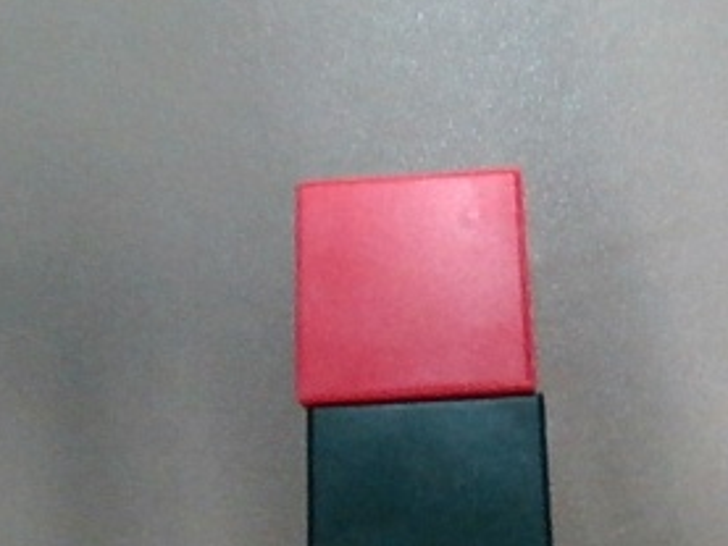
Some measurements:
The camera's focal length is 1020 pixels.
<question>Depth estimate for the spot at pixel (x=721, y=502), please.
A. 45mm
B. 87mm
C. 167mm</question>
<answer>C.</answer>
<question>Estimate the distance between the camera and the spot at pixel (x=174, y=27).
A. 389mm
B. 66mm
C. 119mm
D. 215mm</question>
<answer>D.</answer>
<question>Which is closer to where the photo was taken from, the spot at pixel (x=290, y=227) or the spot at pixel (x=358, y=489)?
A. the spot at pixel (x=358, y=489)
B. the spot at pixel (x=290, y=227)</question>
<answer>A.</answer>
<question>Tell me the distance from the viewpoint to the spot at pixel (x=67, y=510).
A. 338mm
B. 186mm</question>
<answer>B.</answer>
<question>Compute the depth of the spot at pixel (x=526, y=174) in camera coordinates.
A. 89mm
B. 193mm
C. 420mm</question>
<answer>B.</answer>
